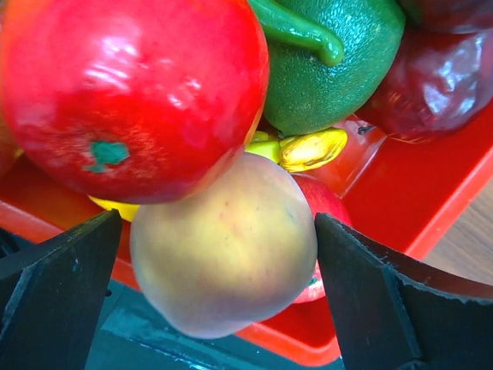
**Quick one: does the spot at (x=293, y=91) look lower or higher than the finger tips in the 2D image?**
higher

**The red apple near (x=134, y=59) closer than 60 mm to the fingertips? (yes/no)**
no

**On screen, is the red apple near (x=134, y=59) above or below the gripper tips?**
above

